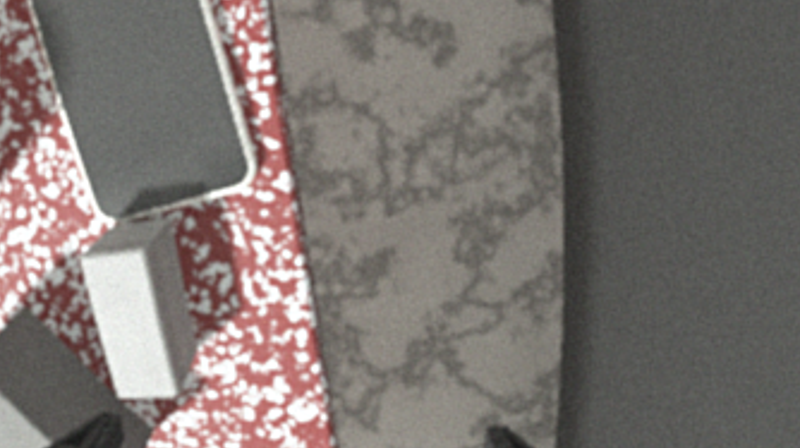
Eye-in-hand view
What's the camera's distance to the phone, in cm?
22.2 cm.
Is the gap between the fingertips and the block at (37, 406) smaller than 30 cm?
Yes.
Tell me how much farther the gripper must advance to line up with the block at (142, 307). Give it in cm.
6.8 cm.
Relative to my gripper, is the block at (142, 307) on the left or the right?
Left.
how far is the phone off the gripper centerline, left or right, in cm?
Left: 7.2 cm.
